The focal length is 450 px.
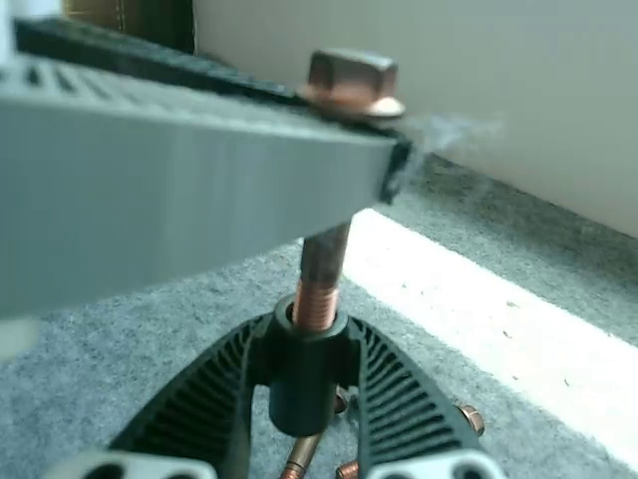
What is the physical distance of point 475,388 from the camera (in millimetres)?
251

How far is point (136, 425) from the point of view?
0.081m

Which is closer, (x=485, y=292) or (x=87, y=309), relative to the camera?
(x=87, y=309)

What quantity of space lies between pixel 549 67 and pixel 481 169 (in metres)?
0.115

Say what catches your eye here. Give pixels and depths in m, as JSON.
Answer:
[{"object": "black sleeve", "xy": [300, 390], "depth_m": 0.115}]

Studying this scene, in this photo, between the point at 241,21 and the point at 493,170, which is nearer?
the point at 493,170

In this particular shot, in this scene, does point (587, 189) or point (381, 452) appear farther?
point (587, 189)

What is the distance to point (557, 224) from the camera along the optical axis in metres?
0.408

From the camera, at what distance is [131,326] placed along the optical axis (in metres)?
0.259

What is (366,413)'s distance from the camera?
0.089 meters

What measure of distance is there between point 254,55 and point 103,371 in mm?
514

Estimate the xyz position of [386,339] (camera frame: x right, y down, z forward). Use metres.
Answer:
(0.014, 0.025, 0.112)

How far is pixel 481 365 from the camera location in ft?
0.870

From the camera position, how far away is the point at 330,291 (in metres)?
0.105

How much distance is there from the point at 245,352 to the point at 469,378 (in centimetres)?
18.7

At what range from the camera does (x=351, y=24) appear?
0.512 metres

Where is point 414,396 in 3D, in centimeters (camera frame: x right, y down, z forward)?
(1.7, 3.2, 9.2)

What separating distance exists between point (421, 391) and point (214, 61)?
682mm
